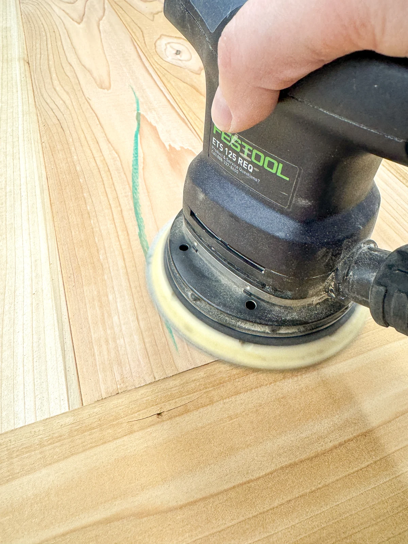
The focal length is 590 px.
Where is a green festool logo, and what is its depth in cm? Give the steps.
Position in the image: (251, 153)
Edges: (214, 129), (288, 178)
Size in the image = √((288 - 214)² + (178 - 129)²) = 89 px
True size ≈ 4.4 cm
Depth = focal length × true size / size in the image = 590 × 4.4 / 89 = 29.2 cm
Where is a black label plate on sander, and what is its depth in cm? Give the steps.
Position in the image: (254, 166)
Edges: (210, 137), (292, 191)
Size in the image = √((292 - 210)² + (191 - 137)²) = 98 px
True size ≈ 4.9 cm
Depth = focal length × true size / size in the image = 590 × 4.9 / 98 = 29.5 cm
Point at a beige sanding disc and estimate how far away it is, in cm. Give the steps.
Position in the image: (231, 344)
Edges: (151, 295), (332, 355)
Size in the image = √((332 - 151)² + (355 - 295)²) = 191 px
True size ≈ 10.9 cm
Depth = focal length × true size / size in the image = 590 × 10.9 / 191 = 33.7 cm
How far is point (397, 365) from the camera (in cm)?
33.1
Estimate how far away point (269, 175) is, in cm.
29.2
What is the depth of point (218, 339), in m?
0.338
